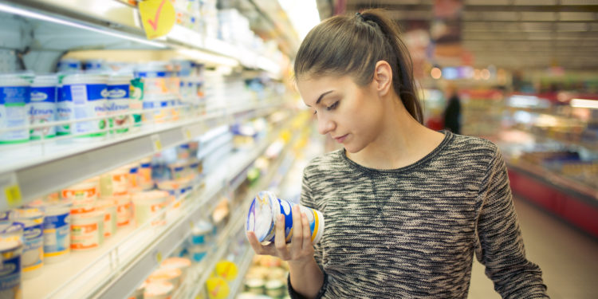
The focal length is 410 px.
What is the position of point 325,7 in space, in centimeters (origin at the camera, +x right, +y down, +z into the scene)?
(36, -191, 552)

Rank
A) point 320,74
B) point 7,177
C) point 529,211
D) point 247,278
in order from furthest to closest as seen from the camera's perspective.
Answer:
point 529,211
point 247,278
point 320,74
point 7,177

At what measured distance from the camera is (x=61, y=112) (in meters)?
1.17

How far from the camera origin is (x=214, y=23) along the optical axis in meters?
2.11

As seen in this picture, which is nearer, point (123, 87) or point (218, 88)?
point (123, 87)

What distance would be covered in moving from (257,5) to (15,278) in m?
2.16

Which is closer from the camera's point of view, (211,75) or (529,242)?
(211,75)

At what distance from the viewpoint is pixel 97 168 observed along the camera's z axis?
979 millimetres

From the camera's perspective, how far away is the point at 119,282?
1.10m

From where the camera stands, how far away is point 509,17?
10.5 metres

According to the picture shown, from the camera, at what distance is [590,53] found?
55.5 feet

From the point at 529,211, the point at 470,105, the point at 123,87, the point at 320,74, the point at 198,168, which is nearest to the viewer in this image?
the point at 320,74

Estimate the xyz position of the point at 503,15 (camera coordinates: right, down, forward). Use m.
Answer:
(5.23, -3.43, 10.51)

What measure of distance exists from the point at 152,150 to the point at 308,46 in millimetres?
595

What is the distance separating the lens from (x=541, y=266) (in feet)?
12.8

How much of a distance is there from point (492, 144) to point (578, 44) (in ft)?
55.9

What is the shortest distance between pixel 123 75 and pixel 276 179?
3456 millimetres

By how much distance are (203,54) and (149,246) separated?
1170 mm

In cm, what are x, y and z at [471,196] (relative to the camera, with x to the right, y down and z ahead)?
(46, 12, 109)

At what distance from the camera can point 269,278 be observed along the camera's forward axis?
2.77 metres

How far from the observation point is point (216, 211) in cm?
258

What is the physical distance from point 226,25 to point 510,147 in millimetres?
6782
